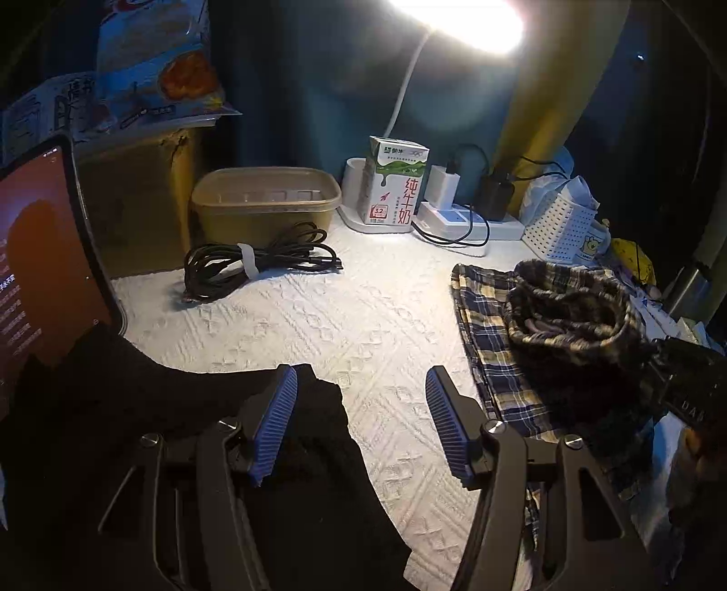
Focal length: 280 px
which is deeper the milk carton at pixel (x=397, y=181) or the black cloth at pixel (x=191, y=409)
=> The milk carton is farther.
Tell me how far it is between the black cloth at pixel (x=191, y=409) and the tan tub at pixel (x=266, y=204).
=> About 19.4 cm apart.
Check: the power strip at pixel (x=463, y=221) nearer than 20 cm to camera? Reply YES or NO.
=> NO
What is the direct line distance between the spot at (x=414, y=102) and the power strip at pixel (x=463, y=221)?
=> It comes to 17.9 cm.
